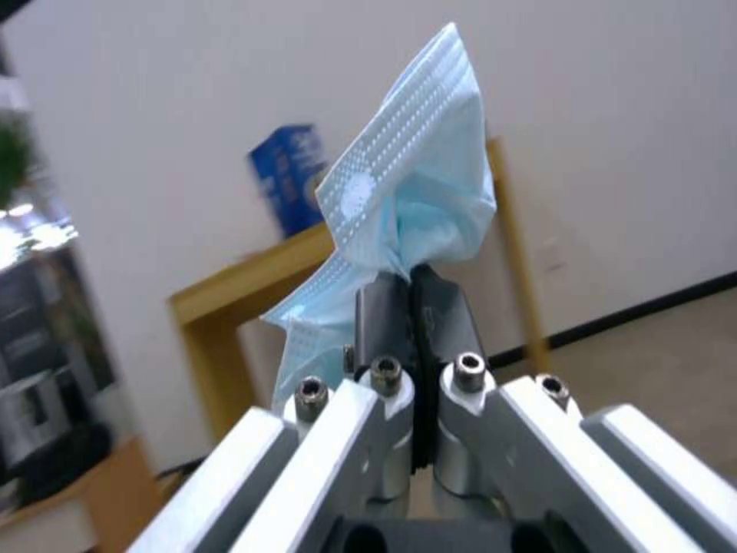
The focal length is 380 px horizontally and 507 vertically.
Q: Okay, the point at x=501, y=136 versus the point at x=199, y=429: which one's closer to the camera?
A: the point at x=501, y=136
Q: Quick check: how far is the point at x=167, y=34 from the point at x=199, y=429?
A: 1.67 m
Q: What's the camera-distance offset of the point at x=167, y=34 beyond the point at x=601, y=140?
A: 0.29 m
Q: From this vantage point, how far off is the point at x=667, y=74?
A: 1.52 m
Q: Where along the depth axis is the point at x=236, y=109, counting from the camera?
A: 1.89 m
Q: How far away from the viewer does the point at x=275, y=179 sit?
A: 1.72 m
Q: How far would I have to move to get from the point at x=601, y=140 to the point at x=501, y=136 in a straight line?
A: 0.42 m
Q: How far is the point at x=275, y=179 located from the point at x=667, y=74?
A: 1.69 m
